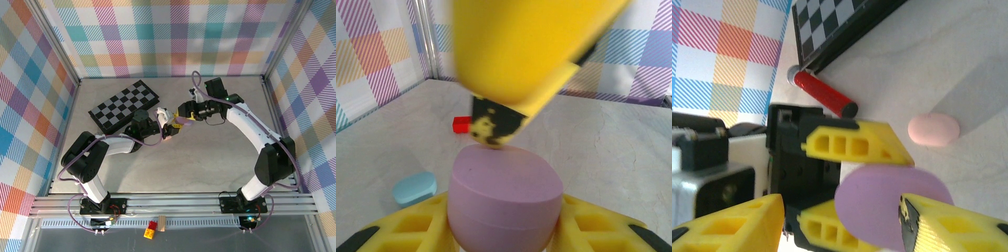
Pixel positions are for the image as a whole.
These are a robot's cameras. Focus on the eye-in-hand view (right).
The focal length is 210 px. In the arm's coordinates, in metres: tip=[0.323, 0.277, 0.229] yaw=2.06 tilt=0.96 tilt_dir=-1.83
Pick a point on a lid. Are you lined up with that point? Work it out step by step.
Lid: at (893, 201)
Spot straight below the gripper: (864, 198)
Error right in the image ≈ 0.012 m
Error up in the image ≈ -0.001 m
Image right, in the arm's axes = (cos(yaw), sin(yaw)) = (cos(2.06), sin(2.06)) = (-0.470, 0.883)
Image up, in the arm's axes = (-sin(yaw), cos(yaw)) = (-0.883, -0.470)
Move = error right × image right + error up × image up = 0.012 × (-0.470, 0.883) + (-0.001) × (-0.883, -0.470) = (-0.005, 0.011) m
New position = tip + move = (0.323, 0.277) + (-0.005, 0.011) = (0.318, 0.288) m
Length of the move = √((-0.005)² + 0.011²) = 0.012 m
Lined up (within 0.02 m)? 0.012 < 0.02, so yes
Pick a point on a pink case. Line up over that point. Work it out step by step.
Pink case: at (933, 129)
Spot straight below the gripper: (864, 198)
Error right in the image ≈ -0.033 m, ignoring height (the point only appears right of the landing spot because of the viewpoint)
Error up in the image ≈ 0.051 m
Image right, in the arm's axes = (cos(yaw), sin(yaw)) = (cos(2.06), sin(2.06)) = (-0.470, 0.883)
Image up, in the arm's axes = (-sin(yaw), cos(yaw)) = (-0.883, -0.470)
Move = error right × image right + error up × image up = -0.033 × (-0.470, 0.883) + 0.051 × (-0.883, -0.470) = (-0.030, -0.053) m
New position = tip + move = (0.323, 0.277) + (-0.030, -0.053) = (0.293, 0.224) m
Length of the move = √((-0.030)² + (-0.053)²) = 0.061 m
Lined up already (within 0.02 m)? 0.061 ≥ 0.02, so no
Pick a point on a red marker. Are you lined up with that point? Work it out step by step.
Red marker: at (824, 95)
Spot straight below the gripper: (864, 198)
Error right in the image ≈ -0.233 m
Error up in the image ≈ 0.137 m
Image right, in the arm's axes = (cos(yaw), sin(yaw)) = (cos(2.06), sin(2.06)) = (-0.470, 0.883)
Image up, in the arm's axes = (-sin(yaw), cos(yaw)) = (-0.883, -0.470)
Move = error right × image right + error up × image up = -0.233 × (-0.470, 0.883) + 0.137 × (-0.883, -0.470) = (-0.011, -0.270) m
New position = tip + move = (0.323, 0.277) + (-0.011, -0.270) = (0.312, 0.007) m
Length of the move = √((-0.011)² + (-0.270)²) = 0.270 m
Lined up (within 0.02 m)? 0.270 ≥ 0.02, so no
